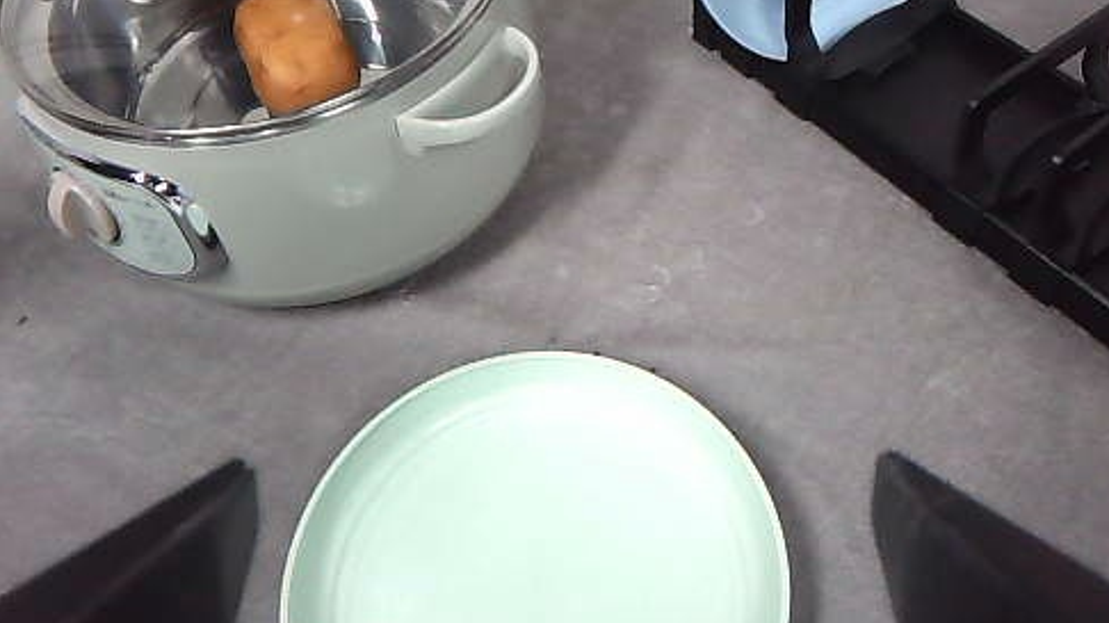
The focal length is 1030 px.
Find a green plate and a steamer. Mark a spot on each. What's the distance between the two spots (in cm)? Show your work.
Green plate: at (535, 576), depth ~ 42.7 cm
Steamer: at (338, 190), depth ~ 44.5 cm
Difference in the image plane ~ 18.2 cm
Depth difference = 44.5 - 42.7 = 1.8 cm
Distance = sqrt(difference in the image plane**2 + depth difference**2) = sqrt(18.2**2 + 1.8**2) = 18.3 cm
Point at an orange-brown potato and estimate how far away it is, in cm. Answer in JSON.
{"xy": [293, 44], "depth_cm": 50.7}
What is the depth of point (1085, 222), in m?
0.486
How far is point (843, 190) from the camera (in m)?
0.546
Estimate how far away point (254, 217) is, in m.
0.447
